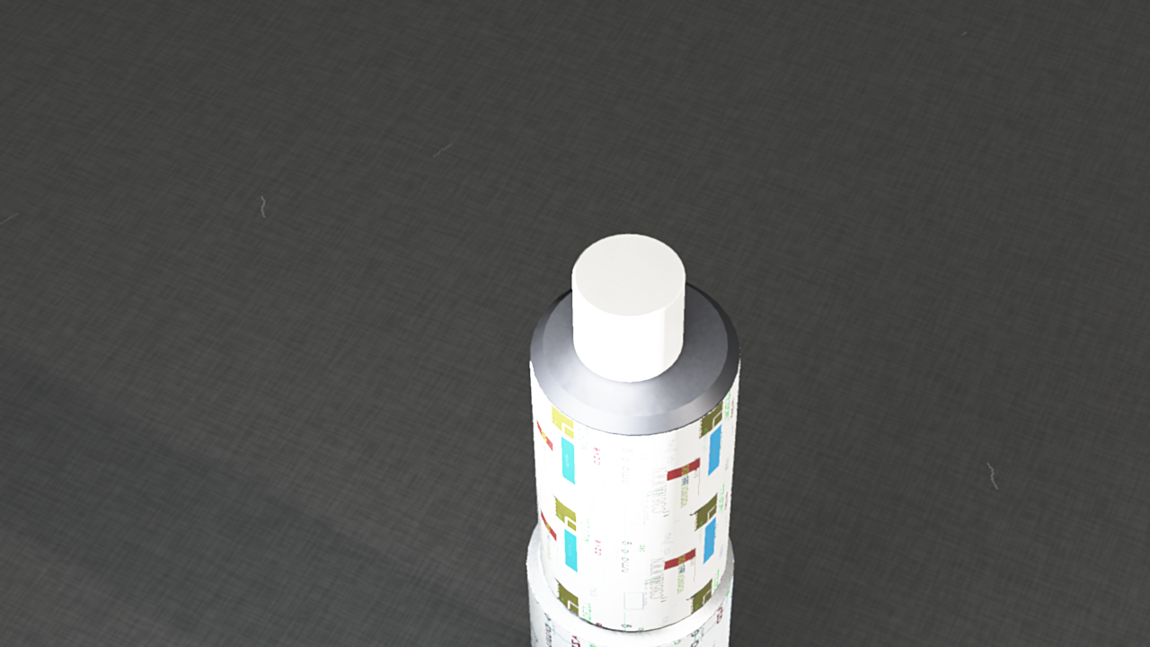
> How far away does the cylinder near [628, 306] sit from the point where this was shot? Tell me briefly.
About 65.8 centimeters.
> From the camera's point of view, is the can near [635, 472] more than 30 centimeters away?
yep
> Where along the depth axis is the surface at [517, 639], counting from the camera? Tell me briefly.
Close to 97.2 centimeters.
> between the surface at [255, 80] and the surface at [645, 307] which is further from camera
Tell me briefly.
The surface at [255, 80] sits farther back.
> Compute the norm of the vector from the cylinder near [628, 306] to the can near [635, 472]. Tell me briefly.
They're about 5.9 centimeters apart.
> How far away from the viewer does the surface at [552, 394] sit? Tell me briefly.
68.0 centimeters.
